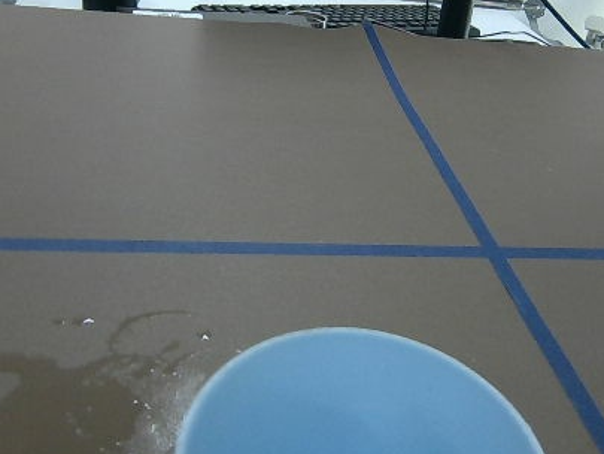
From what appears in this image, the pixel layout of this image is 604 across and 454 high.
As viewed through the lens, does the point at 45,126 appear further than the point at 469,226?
Yes

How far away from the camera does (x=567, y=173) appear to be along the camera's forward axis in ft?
1.506

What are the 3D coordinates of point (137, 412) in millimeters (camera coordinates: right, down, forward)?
(-59, 67, 255)

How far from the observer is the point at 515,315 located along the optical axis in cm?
32.3

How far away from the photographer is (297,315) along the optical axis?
0.309m

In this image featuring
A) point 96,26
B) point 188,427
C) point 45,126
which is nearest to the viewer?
point 188,427

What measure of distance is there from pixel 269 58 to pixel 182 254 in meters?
0.303

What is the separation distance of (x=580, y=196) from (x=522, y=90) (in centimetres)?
19.1

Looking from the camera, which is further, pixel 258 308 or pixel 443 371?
pixel 258 308

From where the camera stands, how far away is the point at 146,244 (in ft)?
1.129

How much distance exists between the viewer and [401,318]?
313mm

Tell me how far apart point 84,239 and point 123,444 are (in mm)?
127

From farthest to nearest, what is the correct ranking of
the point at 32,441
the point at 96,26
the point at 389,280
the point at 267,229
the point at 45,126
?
the point at 96,26, the point at 45,126, the point at 267,229, the point at 389,280, the point at 32,441

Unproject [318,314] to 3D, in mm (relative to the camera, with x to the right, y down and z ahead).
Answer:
(7, 39, 311)

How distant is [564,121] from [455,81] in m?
0.104

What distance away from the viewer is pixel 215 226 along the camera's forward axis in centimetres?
36.3

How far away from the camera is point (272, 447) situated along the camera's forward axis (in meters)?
0.173

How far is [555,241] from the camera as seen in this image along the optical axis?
1.255 feet

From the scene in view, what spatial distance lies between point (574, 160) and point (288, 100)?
213mm

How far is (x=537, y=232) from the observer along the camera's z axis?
0.390 metres

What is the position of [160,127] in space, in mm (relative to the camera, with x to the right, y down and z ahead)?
(-94, -66, 457)

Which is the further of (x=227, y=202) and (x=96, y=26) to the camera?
(x=96, y=26)

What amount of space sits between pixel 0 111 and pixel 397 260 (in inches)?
11.02
